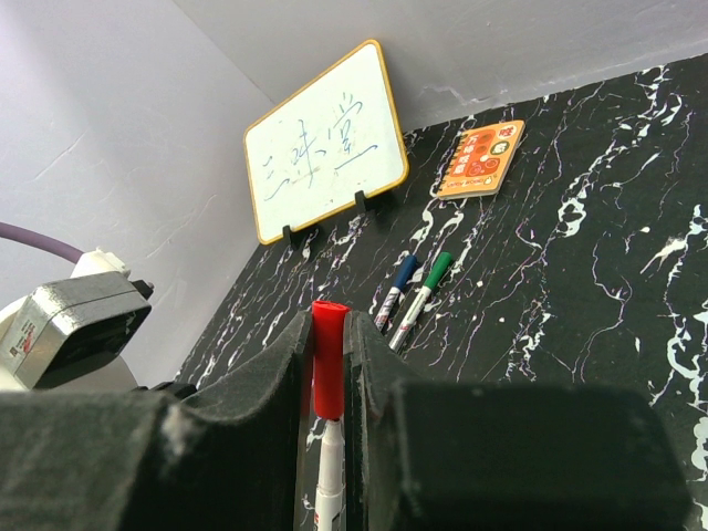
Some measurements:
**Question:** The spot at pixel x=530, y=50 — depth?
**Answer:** 0.487 meters.

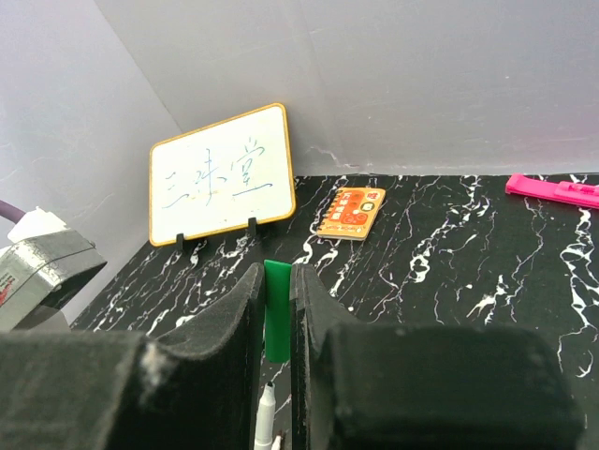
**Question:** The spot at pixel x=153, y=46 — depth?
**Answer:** 0.693 meters.

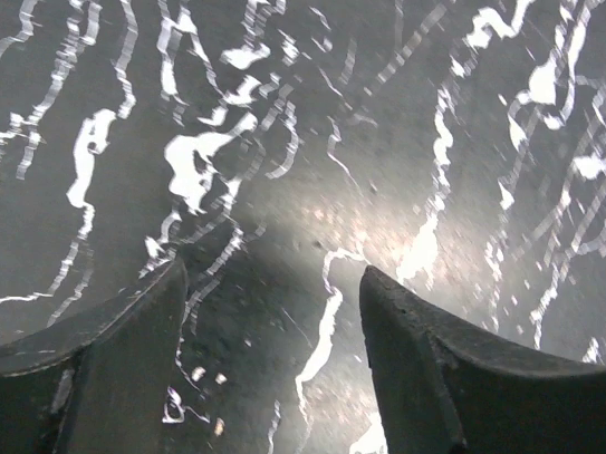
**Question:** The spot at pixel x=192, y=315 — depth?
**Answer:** 0.218 meters.

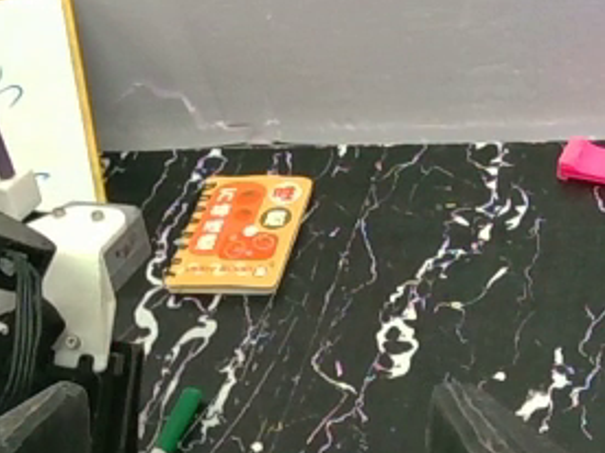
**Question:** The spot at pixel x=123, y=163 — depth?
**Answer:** 0.698 meters.

